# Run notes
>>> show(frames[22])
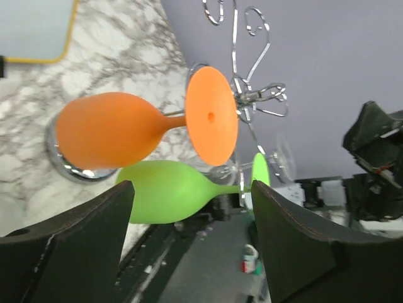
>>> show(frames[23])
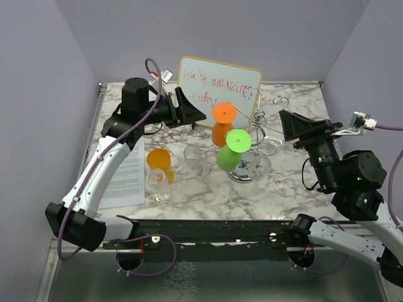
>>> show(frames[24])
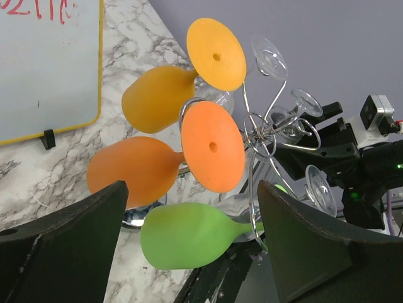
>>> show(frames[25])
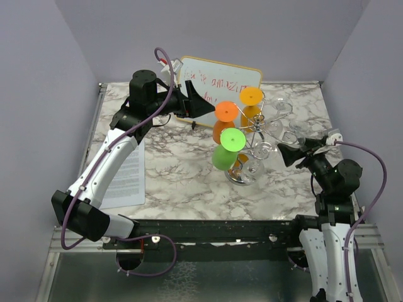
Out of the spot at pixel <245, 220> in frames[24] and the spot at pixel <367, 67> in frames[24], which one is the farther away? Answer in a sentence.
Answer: The farther one is the spot at pixel <367, 67> in frames[24].
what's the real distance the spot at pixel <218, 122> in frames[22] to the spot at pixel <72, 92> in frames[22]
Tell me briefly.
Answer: roughly 14.5 inches
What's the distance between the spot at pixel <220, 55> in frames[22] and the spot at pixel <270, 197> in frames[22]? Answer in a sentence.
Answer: I get 28.1 inches.
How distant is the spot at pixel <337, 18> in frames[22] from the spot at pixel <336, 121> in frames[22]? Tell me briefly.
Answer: approx 10.5 inches
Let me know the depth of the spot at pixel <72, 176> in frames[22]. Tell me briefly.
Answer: 16.5 inches or so.
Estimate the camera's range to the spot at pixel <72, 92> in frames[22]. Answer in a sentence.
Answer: I'd say 17.8 inches.
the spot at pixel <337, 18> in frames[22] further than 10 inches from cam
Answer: Yes.
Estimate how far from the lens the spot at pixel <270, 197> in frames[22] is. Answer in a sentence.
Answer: The depth is 4.5 inches.
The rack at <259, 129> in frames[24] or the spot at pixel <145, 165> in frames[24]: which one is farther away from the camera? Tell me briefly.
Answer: Looks like the rack at <259, 129> in frames[24].
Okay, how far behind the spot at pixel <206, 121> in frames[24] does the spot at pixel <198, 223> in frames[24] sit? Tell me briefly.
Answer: 3.0 inches, approximately.
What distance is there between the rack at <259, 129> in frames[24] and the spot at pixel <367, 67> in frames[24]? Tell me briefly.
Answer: 19.4 inches
